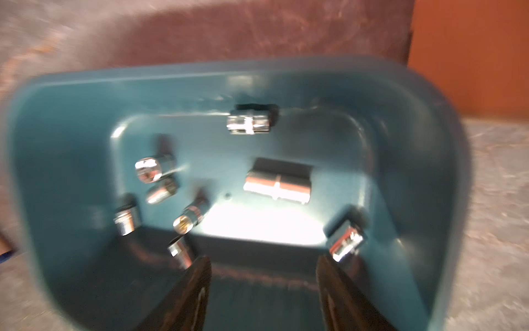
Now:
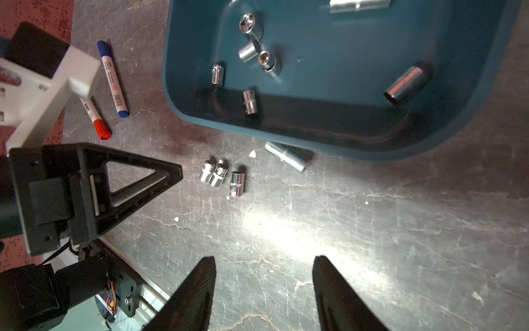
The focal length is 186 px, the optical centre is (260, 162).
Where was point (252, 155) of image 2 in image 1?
hidden
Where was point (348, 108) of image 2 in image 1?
[293, 250]
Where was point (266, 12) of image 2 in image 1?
[174, 138]
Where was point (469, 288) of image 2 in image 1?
out of view
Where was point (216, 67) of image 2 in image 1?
[123, 214]
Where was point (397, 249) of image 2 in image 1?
out of view
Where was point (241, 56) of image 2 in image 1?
[152, 202]
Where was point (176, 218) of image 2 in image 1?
out of view
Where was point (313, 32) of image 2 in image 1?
[238, 169]
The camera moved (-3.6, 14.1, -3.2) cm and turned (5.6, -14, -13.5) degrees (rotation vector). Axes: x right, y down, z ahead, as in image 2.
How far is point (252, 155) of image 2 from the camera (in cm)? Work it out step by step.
In image 1: hidden, so can't triangulate
Depth by eye ≈ 22.3 cm
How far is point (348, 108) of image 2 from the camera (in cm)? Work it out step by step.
In image 1: (293, 250)
Lens distortion: small, but non-square pixels can throw off triangulation
Depth by eye ≈ 17.4 cm
